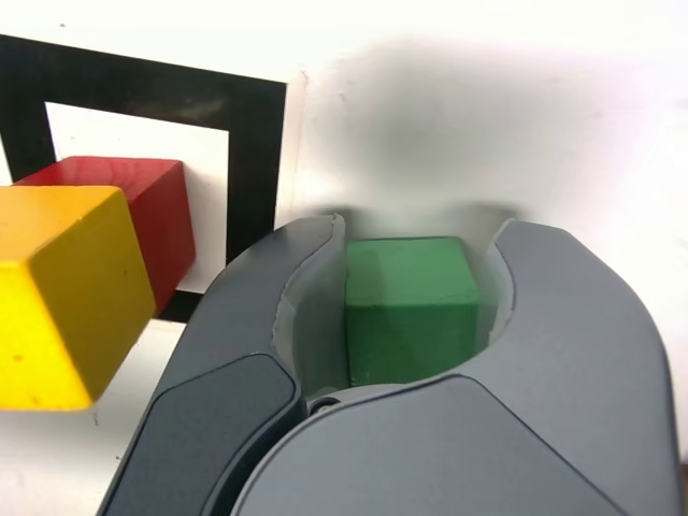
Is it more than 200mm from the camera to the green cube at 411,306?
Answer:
no
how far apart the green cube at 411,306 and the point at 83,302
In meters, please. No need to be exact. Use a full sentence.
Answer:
The Euclidean distance from the green cube at 411,306 to the point at 83,302 measures 0.08m.
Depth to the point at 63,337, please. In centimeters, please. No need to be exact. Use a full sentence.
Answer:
Looking through the camera, the point at 63,337 is about 9cm away.
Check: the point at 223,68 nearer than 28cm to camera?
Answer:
yes
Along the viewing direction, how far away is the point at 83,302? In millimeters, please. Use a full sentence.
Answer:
The point at 83,302 appears at a camera distance of 92mm.
